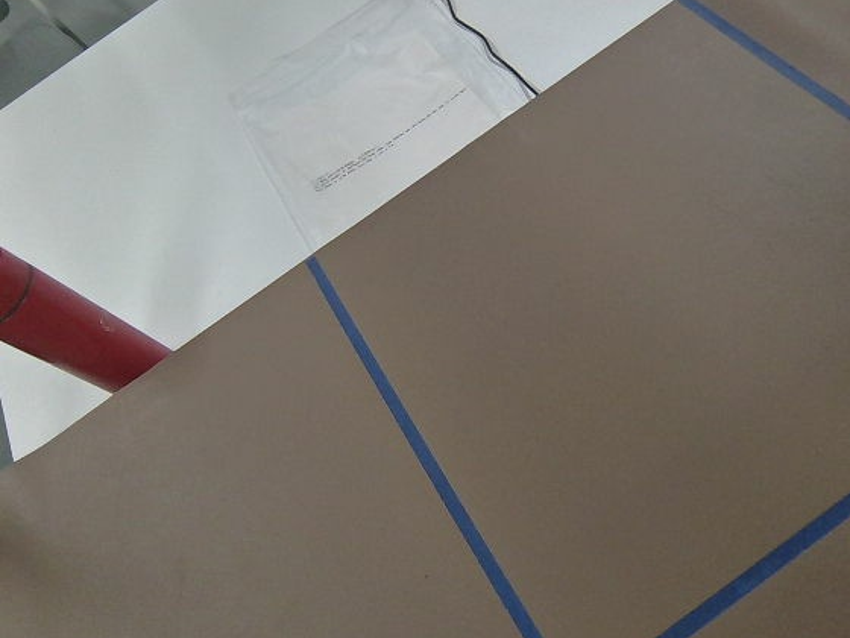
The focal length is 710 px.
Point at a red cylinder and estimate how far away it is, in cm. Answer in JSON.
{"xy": [49, 319], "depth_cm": 57.0}
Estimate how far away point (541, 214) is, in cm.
56.0
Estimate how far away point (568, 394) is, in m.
0.487
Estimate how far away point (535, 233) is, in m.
0.555
